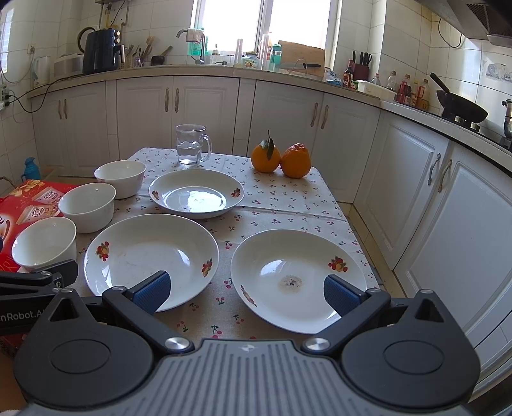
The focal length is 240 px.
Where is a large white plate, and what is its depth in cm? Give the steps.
Position in the image: (196, 194)
Edge pixels: (149, 192), (243, 195)
Span in pixels = sqrt((243 - 149)^2 + (195 - 192)^2) = 94 px
Real span: about 18.2 cm
Depth = focal length * real span / span in pixels = 240 * 18.2 / 94 = 46.5 cm
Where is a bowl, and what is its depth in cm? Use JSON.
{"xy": [127, 185], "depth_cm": 41.3}
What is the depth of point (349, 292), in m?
0.101
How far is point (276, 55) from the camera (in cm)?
120.9
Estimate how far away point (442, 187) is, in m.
0.709
